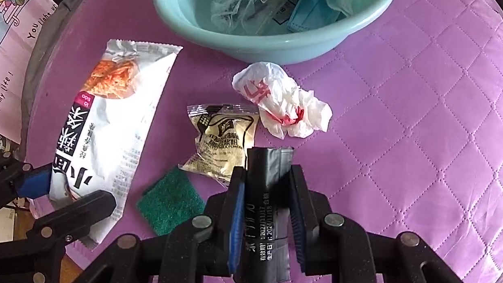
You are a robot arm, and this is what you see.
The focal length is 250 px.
[request] The white snack packet at (291, 110), length end to end?
[reply] About 8.5 cm.
[request] Determine whether the small black packet at (263, 266) or the white snack packet at (291, 110) is closer to the camera.
[reply] The small black packet.
[request] The white snack packet at (291, 110) less wide than 8 cm?
[reply] Yes.
[request] Please estimate how far the white snack packet at (291, 110) lies from the small black packet at (263, 266).
[reply] About 13.9 cm.
